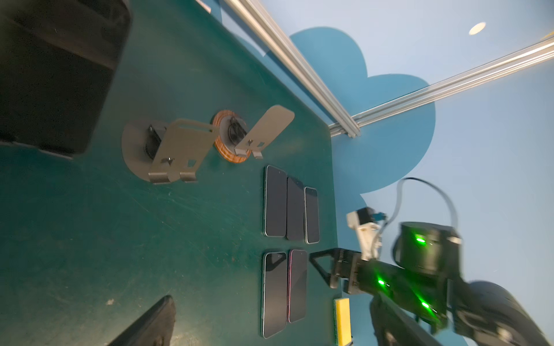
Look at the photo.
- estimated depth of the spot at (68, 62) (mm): 119
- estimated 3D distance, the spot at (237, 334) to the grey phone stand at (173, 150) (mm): 290
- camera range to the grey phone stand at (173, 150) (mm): 206
